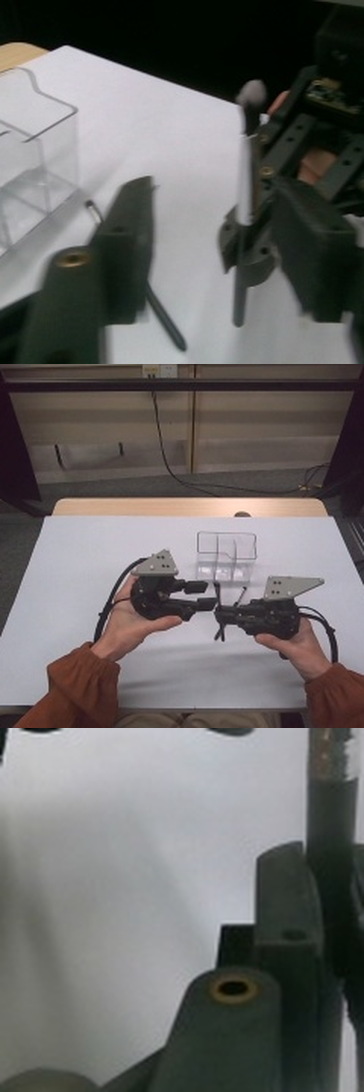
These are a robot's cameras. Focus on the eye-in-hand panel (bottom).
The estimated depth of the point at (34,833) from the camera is 36.6 cm.
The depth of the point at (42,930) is 30.0 cm.
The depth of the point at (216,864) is 30.2 cm.
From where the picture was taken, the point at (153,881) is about 30.5 cm away.
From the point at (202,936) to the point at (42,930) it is 8.1 cm.
